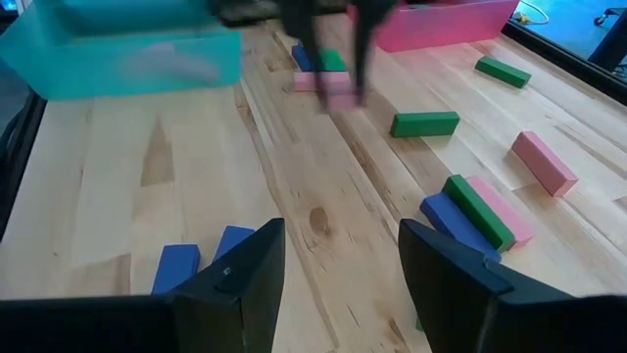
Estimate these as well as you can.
<question>how long the pink block at (555, 176) in real life
Use centimetres. Roughly is fine. Number only.</question>
<answer>7</answer>
<question>How far off is the pink block at (555, 176) from whoever took this picture in centimetres? Roughly is fine. Number only.</question>
<answer>31</answer>
<question>How far back from the lens is the green block at (486, 221) in centimetres? Roughly is fine. Number only.</question>
<answer>26</answer>
